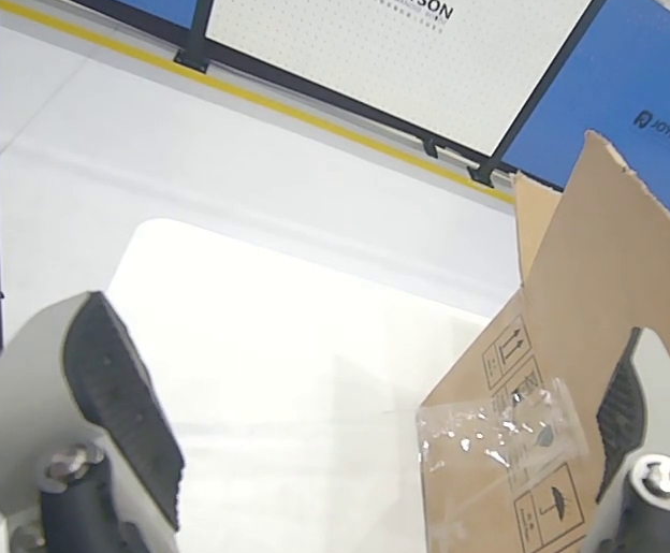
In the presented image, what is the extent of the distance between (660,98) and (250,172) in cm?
204.6

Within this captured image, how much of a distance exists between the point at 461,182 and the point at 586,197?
2.38 metres

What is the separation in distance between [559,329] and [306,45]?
88.32 inches

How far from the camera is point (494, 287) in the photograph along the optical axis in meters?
1.99

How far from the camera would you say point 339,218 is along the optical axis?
1.89 m

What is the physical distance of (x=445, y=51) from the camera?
2.29m

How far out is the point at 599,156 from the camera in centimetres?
27.7

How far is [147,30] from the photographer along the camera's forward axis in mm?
2230

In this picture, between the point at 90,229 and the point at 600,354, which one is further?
the point at 90,229

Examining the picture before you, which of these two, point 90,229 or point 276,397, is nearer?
point 276,397

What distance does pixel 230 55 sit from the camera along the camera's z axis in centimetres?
229.0

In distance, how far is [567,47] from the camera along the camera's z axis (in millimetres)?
2276

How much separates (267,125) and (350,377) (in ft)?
6.22

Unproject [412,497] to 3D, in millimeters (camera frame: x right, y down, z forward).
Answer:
(60, 171, 383)

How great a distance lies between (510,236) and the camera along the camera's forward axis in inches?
93.18

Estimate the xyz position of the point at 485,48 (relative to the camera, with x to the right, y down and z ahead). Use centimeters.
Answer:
(67.0, -101.4, 228.3)

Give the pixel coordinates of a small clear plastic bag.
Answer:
[500,425]

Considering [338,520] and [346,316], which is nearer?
[338,520]
